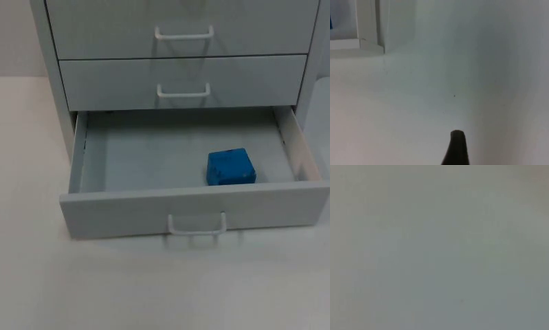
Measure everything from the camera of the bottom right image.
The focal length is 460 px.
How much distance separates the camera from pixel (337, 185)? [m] 0.656 m.
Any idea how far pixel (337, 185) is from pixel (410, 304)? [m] 0.228 m.
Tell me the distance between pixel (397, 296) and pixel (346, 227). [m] 0.132 m.
